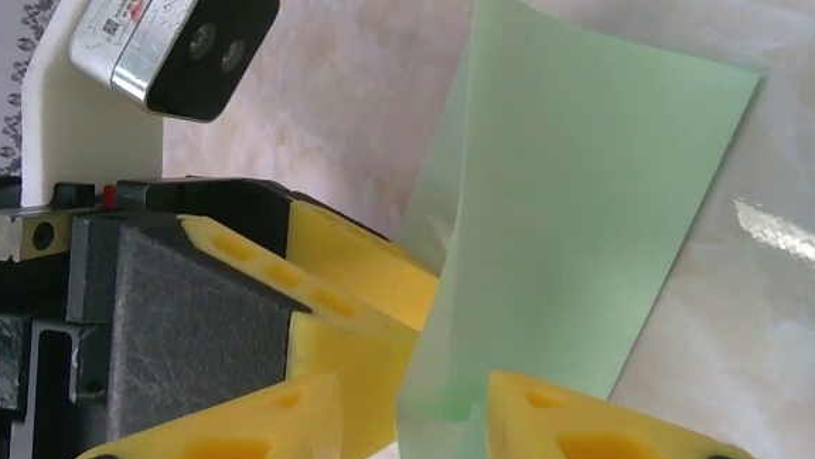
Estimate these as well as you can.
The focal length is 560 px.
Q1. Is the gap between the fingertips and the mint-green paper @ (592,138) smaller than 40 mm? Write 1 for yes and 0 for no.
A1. 0

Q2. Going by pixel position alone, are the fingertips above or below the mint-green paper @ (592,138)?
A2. below

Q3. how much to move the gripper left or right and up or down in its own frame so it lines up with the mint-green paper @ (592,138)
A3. 47 mm to the right; 20 mm up

